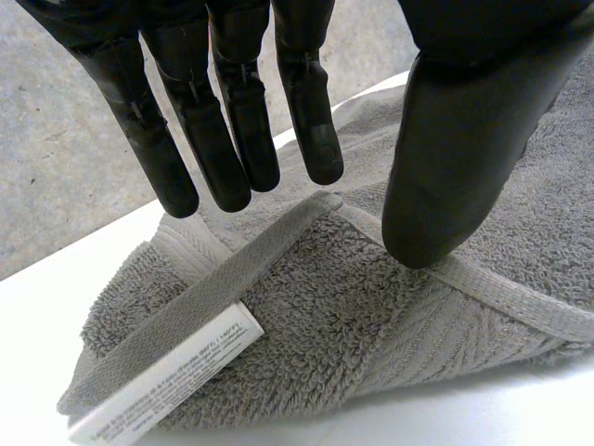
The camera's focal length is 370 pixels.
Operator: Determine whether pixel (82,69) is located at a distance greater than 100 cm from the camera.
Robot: no
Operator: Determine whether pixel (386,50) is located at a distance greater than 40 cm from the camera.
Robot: yes
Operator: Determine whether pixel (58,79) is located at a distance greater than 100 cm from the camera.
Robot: no
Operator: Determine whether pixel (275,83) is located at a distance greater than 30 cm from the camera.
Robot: yes
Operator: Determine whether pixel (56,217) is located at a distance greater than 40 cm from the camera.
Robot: yes
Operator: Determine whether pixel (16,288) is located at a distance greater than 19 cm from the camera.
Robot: yes
